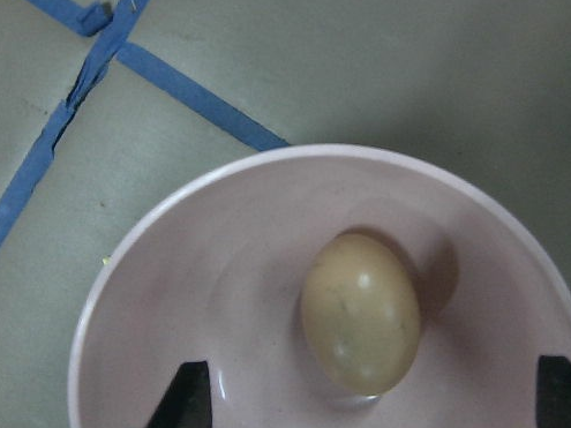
the egg at (360, 312) up/down from approach axis (gripper frame) (cm): 1.2 up
camera range to the egg at (360, 312) (cm): 17.9
